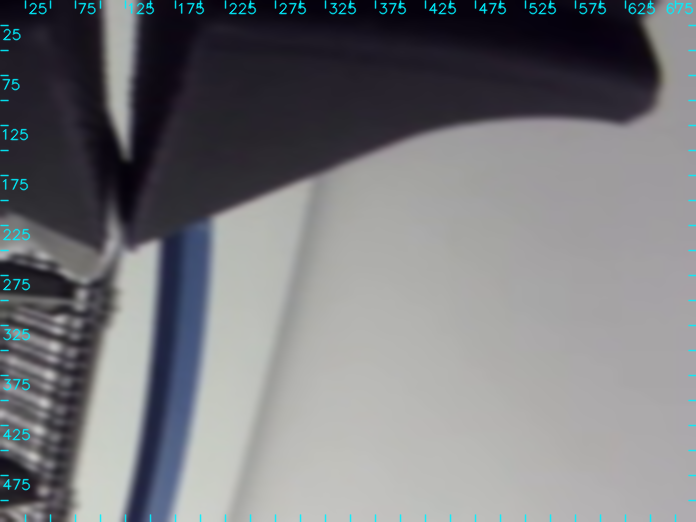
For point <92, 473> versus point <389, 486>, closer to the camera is point <92, 473>.
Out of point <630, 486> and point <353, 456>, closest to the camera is point <630, 486>.
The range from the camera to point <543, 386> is 66.2 centimetres.
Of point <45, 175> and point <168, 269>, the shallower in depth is point <45, 175>.
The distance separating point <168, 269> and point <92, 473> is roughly 35.9 centimetres.
